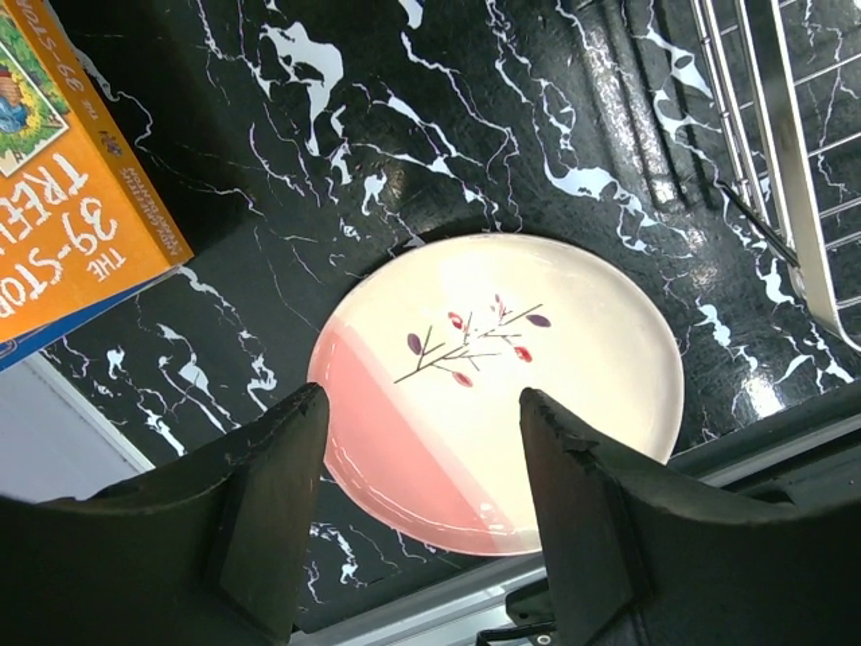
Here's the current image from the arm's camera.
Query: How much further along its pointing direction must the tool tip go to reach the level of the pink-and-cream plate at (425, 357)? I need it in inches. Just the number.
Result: 3.7
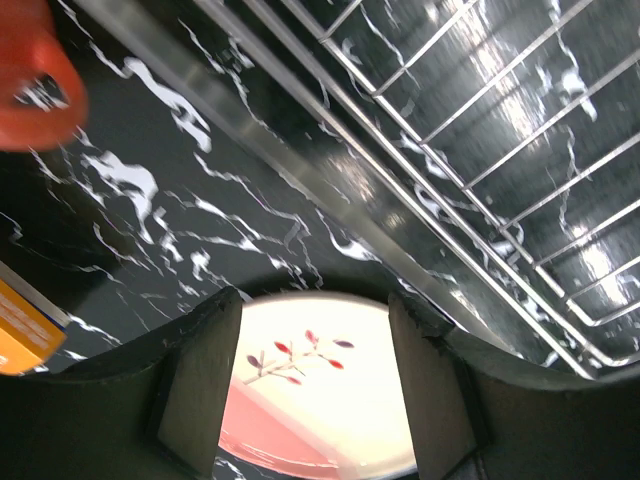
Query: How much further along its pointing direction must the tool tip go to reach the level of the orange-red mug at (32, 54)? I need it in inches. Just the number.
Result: 3.0
